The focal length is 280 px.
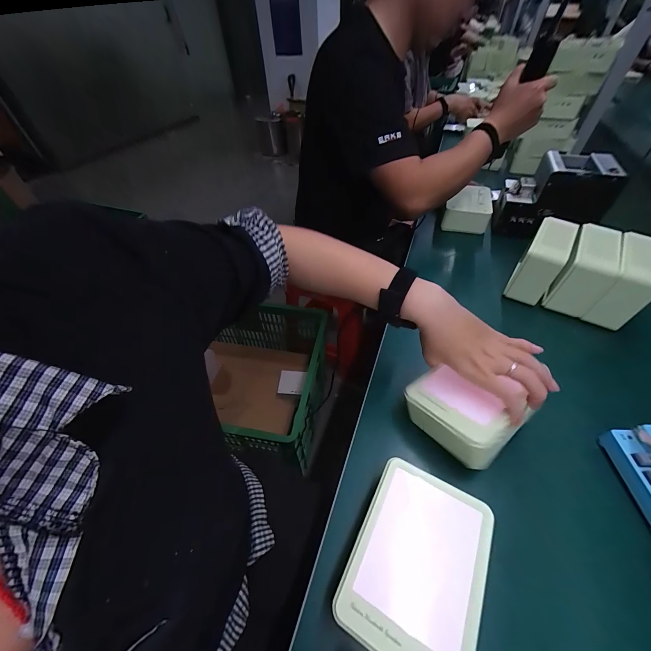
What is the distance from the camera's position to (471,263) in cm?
67.6

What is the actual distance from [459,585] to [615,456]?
23.1 centimetres

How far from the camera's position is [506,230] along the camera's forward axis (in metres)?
0.647

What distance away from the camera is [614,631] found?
252 mm

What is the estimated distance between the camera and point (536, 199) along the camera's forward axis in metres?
0.603

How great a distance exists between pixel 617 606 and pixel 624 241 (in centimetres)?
49.4

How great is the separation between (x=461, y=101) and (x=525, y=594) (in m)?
1.636

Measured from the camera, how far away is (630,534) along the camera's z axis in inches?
11.38

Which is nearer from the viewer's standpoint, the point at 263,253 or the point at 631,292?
the point at 263,253

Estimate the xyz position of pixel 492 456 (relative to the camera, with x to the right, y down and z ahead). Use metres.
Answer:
(0.183, 0.143, 0.303)

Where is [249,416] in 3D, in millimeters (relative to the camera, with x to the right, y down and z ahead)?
(-273, 324, 990)

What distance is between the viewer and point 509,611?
270 millimetres

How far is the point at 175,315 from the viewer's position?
0.773 ft

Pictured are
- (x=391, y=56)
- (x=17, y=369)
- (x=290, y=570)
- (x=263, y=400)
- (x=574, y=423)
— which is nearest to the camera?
(x=17, y=369)

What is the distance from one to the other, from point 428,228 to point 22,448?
2.520ft

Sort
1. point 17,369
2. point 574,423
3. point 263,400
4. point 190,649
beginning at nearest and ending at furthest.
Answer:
1. point 17,369
2. point 190,649
3. point 574,423
4. point 263,400

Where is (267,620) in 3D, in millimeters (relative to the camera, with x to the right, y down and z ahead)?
(-76, 387, 363)

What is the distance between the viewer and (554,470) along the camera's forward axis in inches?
13.19

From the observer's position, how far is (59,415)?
0.114 m

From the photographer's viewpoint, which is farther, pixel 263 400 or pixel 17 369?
pixel 263 400

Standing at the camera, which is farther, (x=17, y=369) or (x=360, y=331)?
(x=360, y=331)

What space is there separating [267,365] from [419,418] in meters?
0.815

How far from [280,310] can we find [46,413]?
0.896 metres
